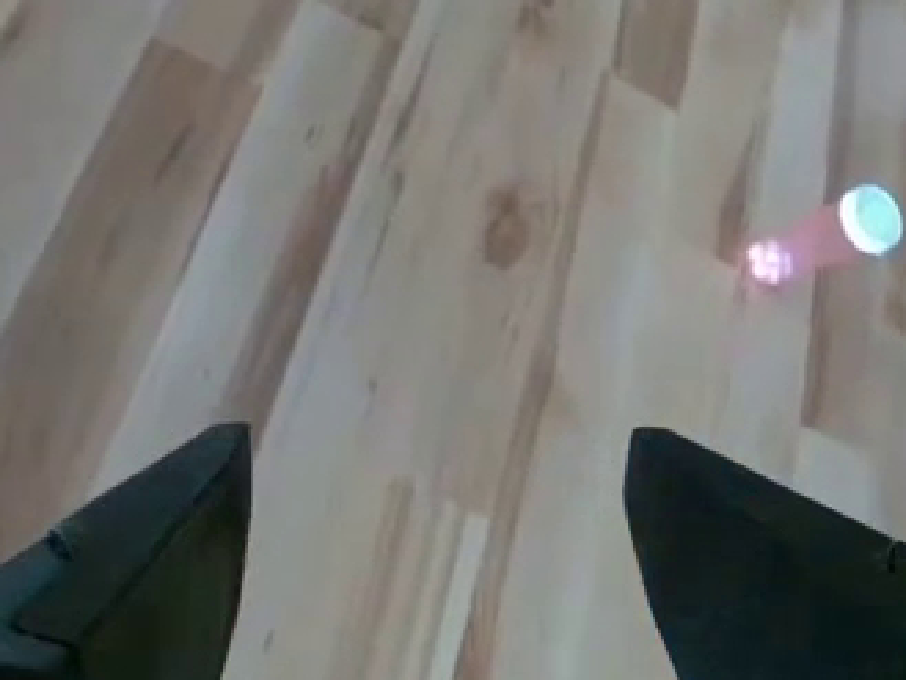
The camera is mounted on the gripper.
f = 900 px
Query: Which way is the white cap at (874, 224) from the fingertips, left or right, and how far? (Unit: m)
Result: 0.183 m to the right or so.
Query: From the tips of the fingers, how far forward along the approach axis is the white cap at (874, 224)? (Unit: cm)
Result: I'd say 24.1 cm.
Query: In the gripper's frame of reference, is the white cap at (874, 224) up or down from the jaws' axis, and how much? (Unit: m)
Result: You'd move 0.029 m down.
